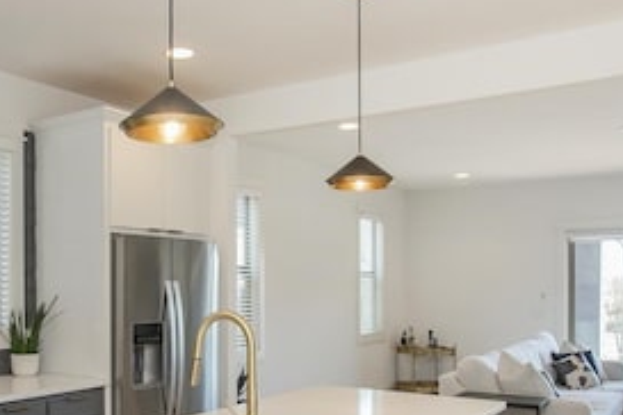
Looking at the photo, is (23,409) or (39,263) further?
(39,263)

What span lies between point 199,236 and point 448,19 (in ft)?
6.20

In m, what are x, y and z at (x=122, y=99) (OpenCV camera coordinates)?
(-1.27, -0.72, 4.80)

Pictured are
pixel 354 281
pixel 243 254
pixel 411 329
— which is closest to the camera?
pixel 243 254

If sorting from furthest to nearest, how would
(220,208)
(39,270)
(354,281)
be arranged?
(354,281), (220,208), (39,270)

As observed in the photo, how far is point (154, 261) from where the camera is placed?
404cm

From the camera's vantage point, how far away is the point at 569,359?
23.8 ft

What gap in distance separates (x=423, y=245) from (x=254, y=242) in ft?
12.7

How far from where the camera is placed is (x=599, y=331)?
28.8ft

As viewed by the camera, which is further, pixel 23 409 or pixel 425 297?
pixel 425 297

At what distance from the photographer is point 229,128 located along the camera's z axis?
485cm

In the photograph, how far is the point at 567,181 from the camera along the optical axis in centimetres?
884

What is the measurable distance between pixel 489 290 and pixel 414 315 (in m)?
0.97

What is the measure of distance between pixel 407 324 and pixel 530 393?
4.32m

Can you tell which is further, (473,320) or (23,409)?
(473,320)

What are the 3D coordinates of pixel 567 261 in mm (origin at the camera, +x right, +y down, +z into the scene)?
(2775, 648, 8797)

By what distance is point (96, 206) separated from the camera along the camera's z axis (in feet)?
12.6

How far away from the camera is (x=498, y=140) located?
641cm

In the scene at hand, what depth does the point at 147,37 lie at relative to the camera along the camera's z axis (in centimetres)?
367

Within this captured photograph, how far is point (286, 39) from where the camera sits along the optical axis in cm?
383

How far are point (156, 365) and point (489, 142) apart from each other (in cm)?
368

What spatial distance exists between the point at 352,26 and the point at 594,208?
582cm

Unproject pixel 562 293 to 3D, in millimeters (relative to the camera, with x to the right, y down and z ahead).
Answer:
(2731, 1003, 8754)
